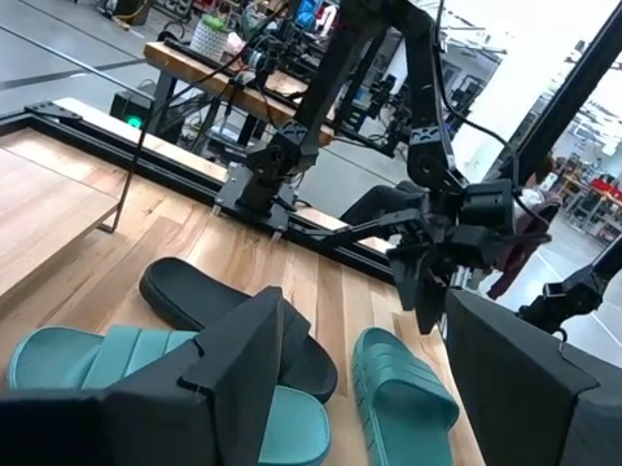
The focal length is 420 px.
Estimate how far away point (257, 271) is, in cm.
60.6
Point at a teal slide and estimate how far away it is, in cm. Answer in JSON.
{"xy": [408, 408], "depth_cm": 46.2}
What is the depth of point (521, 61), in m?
4.316
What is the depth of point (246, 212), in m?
0.695
